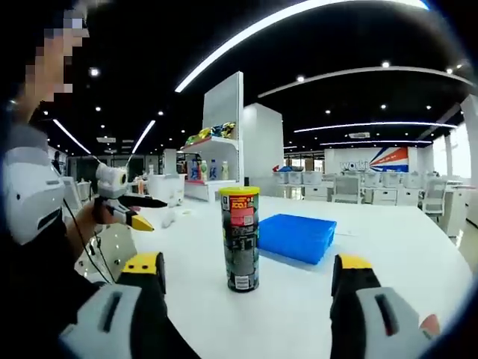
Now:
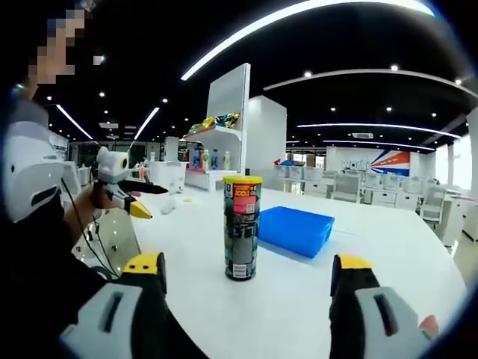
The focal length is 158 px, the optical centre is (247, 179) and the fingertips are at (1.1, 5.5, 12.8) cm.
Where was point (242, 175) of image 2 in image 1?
[240, 185]
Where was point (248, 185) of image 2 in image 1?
[245, 197]
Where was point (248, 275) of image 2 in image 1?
[251, 286]
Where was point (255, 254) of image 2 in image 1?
[257, 265]
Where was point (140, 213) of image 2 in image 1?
[141, 226]
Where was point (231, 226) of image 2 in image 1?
[230, 239]
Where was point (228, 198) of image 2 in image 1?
[225, 211]
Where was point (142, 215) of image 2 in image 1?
[144, 228]
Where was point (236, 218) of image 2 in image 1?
[235, 231]
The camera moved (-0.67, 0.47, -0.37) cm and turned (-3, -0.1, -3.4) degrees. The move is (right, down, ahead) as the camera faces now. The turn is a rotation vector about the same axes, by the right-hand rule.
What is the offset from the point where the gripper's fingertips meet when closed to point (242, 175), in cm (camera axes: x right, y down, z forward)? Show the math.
Same point in image 1: (240, 185)
Lens distortion: small
With the camera's turn undone = (240, 185) rotated by (3, 0.1, 3.4) degrees = (240, 176)
Shift in x = 240 - 242 = -2 px, too small to triangulate
Depth ≈ 28.3 cm
Right of the camera = (x - centre x) · depth / focal length = (242 - 247) · 28.3 / 158 = -0.9 cm
Down from the camera = (y - centre y) · depth / focal length = (175 - 179) · 28.3 / 158 = -0.7 cm
From the fingertips = (right, down, depth) - fingertips = (-0.9, -0.7, 28.3) - (1.1, 5.5, 12.8) = (-2.0, -6.2, 15.5) cm
Between the fingers? no
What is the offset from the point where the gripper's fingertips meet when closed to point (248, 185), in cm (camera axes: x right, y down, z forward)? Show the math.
Same point in image 1: (245, 197)
Lens distortion: small
With the camera's turn undone = (245, 197) rotated by (3, 0.1, 3.4) degrees = (244, 189)
Shift in x = 244 - 248 = -4 px, too small to triangulate
Depth ≈ 24.8 cm
Right of the camera = (x - centre x) · depth / focal length = (248 - 247) · 24.8 / 158 = 0.2 cm
Down from the camera = (y - centre y) · depth / focal length = (185 - 179) · 24.8 / 158 = 0.9 cm
From the fingertips = (right, down, depth) - fingertips = (0.2, 0.9, 24.8) - (1.1, 5.5, 12.8) = (-0.9, -4.6, 12.0) cm
Between the fingers? no
